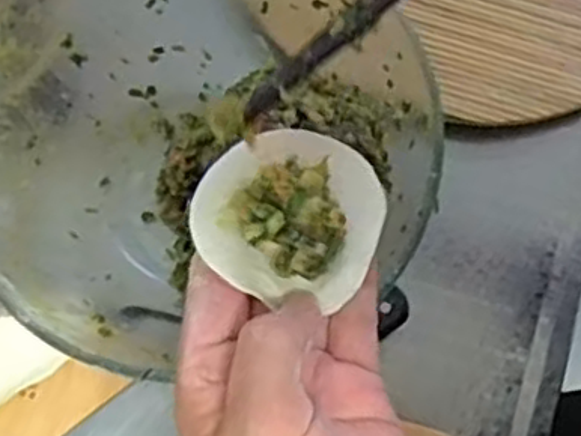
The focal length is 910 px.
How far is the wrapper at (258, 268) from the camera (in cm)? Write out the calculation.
Endpoints: (189, 221), (385, 221)
Physical size ≈ 6.6 cm
Size in the image = 385 - 189 = 196 px
Distance = focal length · physical size / size in the image = 910 · 6.6 / 196 = 30.6 cm
